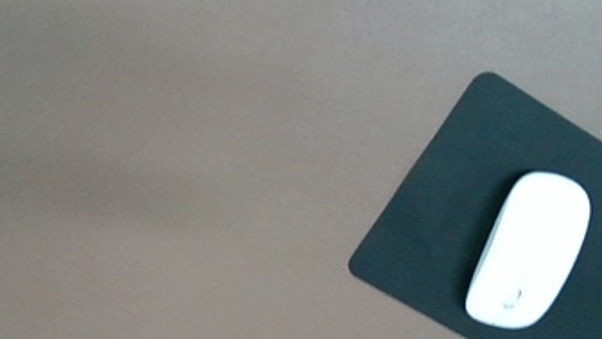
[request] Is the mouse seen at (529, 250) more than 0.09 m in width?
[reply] no
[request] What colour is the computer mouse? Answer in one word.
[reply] White
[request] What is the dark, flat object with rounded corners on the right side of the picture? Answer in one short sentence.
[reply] It is a mouse pad.
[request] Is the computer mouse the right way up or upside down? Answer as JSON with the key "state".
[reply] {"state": "right way up"}
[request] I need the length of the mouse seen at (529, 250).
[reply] 0.111 m
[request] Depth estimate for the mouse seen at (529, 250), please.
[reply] 0.457 m
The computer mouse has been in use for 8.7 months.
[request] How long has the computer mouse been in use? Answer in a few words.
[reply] 8.7 months
